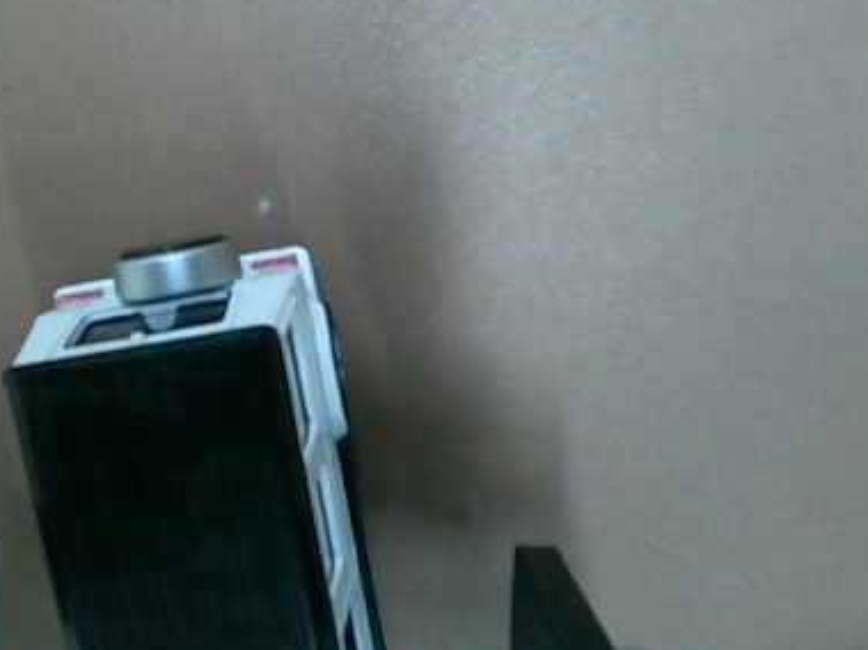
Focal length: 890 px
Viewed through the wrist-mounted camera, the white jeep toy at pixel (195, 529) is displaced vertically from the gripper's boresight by 23 mm up.
